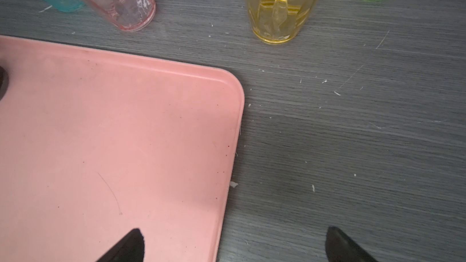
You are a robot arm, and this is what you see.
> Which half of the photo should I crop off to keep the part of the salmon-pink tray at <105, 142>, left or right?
right
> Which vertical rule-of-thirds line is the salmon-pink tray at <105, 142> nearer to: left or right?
left
